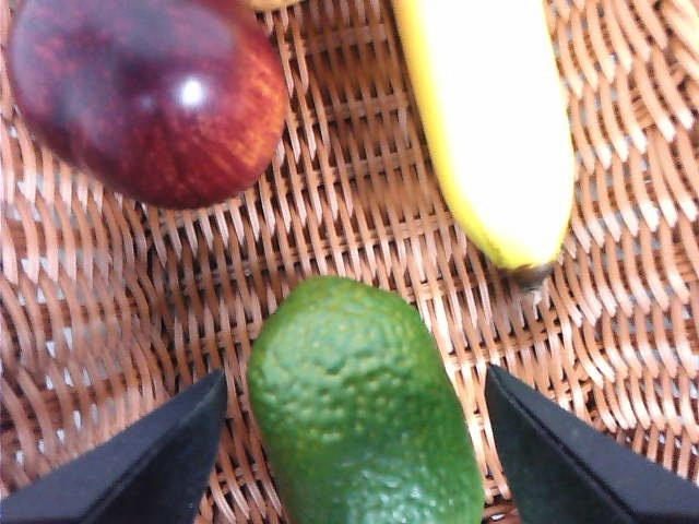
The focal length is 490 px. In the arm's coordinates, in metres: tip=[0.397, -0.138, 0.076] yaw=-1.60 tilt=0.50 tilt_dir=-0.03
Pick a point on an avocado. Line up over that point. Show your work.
Avocado: pixel (359, 416)
Going straight down, the gripper lands at: (361, 381)
Gap right in the image ≈ -0.001 m
Gap up in the image ≈ -0.006 m
Image right, in the arm's axes = (cos(yaw), sin(yaw)) = (cos(-1.60), sin(-1.60)) = (-0.029, -1.000)
Image up, in the arm's axes = (-sin(yaw), cos(yaw)) = (1.000, -0.029)
Move = gap right * image right + gap up * image up = -0.001 * (-0.029, -1.000) + (-0.006) * (1.000, -0.029) = (-0.006, 0.001) m
Goal = tip + move = (0.397, -0.138) + (-0.006, 0.001) = (0.391, -0.137) m
Length of the move = sqrt((-0.006)^2 + 0.001^2) = 0.006 m
Lined up to begin with (within 0.02 m)? 0.006 < 0.02, so yes
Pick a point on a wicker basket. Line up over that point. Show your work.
Wicker basket: pixel (359, 207)
Going straight down, the gripper lands at: (361, 381)
Gap right in the image ≈ -0.001 m
Gap up in the image ≈ 0.055 m
Image right, in the arm's axes = (cos(yaw), sin(yaw)) = (cos(-1.60), sin(-1.60)) = (-0.029, -1.000)
Image up, in the arm's axes = (-sin(yaw), cos(yaw)) = (1.000, -0.029)
Move = gap right * image right + gap up * image up = -0.001 * (-0.029, -1.000) + 0.055 * (1.000, -0.029) = (0.055, -0.001) m
Goal = tip + move = (0.397, -0.138) + (0.055, -0.001) = (0.452, -0.139) m
Length of the move = sqrt(0.055^2 + (-0.001)^2) = 0.055 m
Lined up to begin with (within 0.02 m)? 0.055 >= 0.02, so no
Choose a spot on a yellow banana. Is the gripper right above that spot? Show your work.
Yellow banana: pixel (490, 120)
Going straight down, the gripper lands at: (361, 381)
Gap right in the image ≈ 0.035 m
Gap up in the image ≈ 0.069 m
Image right, in the arm's axes = (cos(yaw), sin(yaw)) = (cos(-1.60), sin(-1.60)) = (-0.029, -1.000)
Image up, in the arm's axes = (-sin(yaw), cos(yaw)) = (1.000, -0.029)
Move = gap right * image right + gap up * image up = 0.035 * (-0.029, -1.000) + 0.069 * (1.000, -0.029) = (0.068, -0.037) m
Goal = tip + move = (0.397, -0.138) + (0.068, -0.037) = (0.465, -0.175) m
Length of the move = sqrt(0.068^2 + (-0.037)^2) = 0.077 m
Lined up (within 0.02 m)? 0.077 >= 0.02, so no
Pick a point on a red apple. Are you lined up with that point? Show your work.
Red apple: pixel (142, 98)
Going straight down, the gripper lands at: (361, 381)
Gap right in the image ≈ -0.049 m
Gap up in the image ≈ 0.064 m
Image right, in the arm's axes = (cos(yaw), sin(yaw)) = (cos(-1.60), sin(-1.60)) = (-0.029, -1.000)
Image up, in the arm's axes = (-sin(yaw), cos(yaw)) = (1.000, -0.029)
Move = gap right * image right + gap up * image up = -0.049 * (-0.029, -1.000) + 0.064 * (1.000, -0.029) = (0.065, 0.047) m
Goal = tip + move = (0.397, -0.138) + (0.065, 0.047) = (0.462, -0.091) m
Length of the move = sqrt(0.065^2 + 0.047^2) = 0.080 m
Lined up (within 0.02 m)? 0.080 >= 0.02, so no
